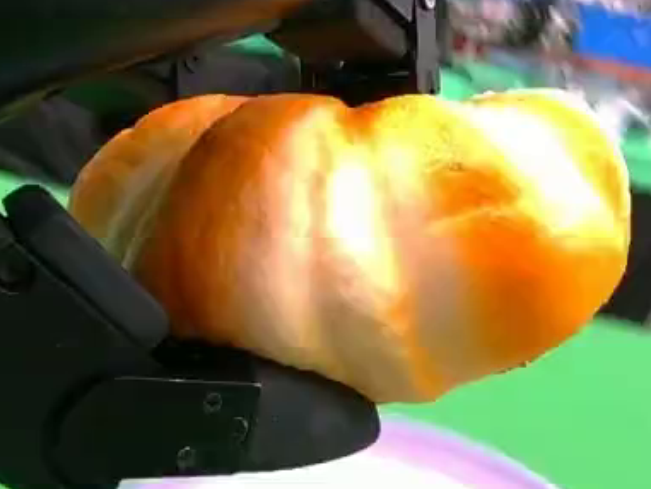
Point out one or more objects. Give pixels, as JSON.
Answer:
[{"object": "roll", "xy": [378, 226]}]

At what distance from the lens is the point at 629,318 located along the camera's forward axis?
97.0cm

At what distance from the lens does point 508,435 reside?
1.154ft

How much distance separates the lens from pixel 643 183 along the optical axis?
2.936 feet

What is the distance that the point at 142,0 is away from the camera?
0.216 ft
